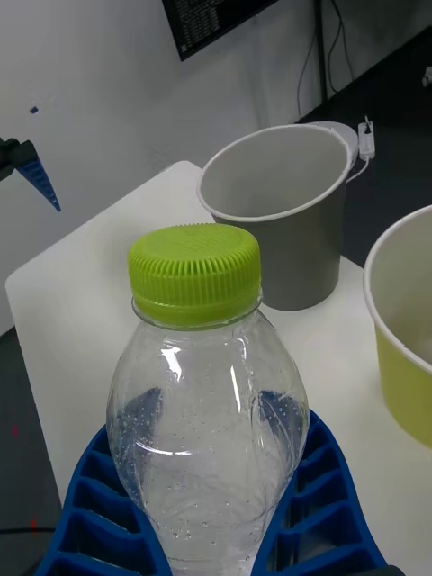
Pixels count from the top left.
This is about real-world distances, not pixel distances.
Can you measure pixel x=114, y=230 to pixel x=283, y=7? Round it. ~6 feet
Which sits closer to the camera, pixel x=193, y=103 or pixel x=49, y=526, in this frame? Pixel x=49, y=526
If I'm looking through this camera, how far away is pixel x=79, y=374? Round it. ~2 feet
distance from camera to pixel x=109, y=360? Round it. ~2 feet
For pixel x=355, y=184 and pixel x=114, y=230, whose distance to the camera is larger? Pixel x=355, y=184
If I'm looking through this camera, how far away is pixel x=283, y=7? Round it. ~6 feet
How far are pixel x=49, y=526 and pixel x=109, y=360 from each other? Round it. ~3 feet
